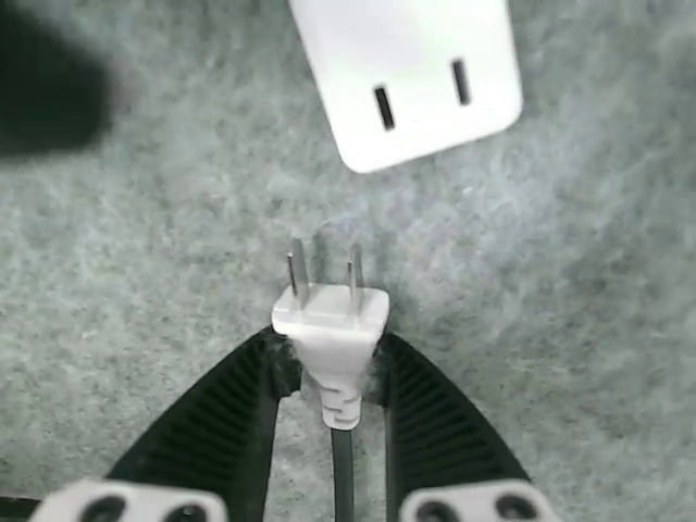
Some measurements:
1. Who is nearer to the camera, the spot at pixel (127,136) or the outlet socket at (408,76)?
The outlet socket at (408,76)
2. What's the distance to the two-prong plug at (330,315) from the camera position? Report lengths in centimeters. Roughly is fine.
11 cm
3. Measure how far the outlet socket at (408,76) and the spot at pixel (76,392) are from each other. Report lengths in centimeters. Roughly is fine.
12 cm
4. Need depth of the spot at pixel (119,361) from the camera. Report lengths in centimeters. Roughly is fine.
12 cm
5. From where this photo was taken, how far away is the spot at pixel (356,425)? Report lengths in centimeters. Roughly is fine.
12 cm
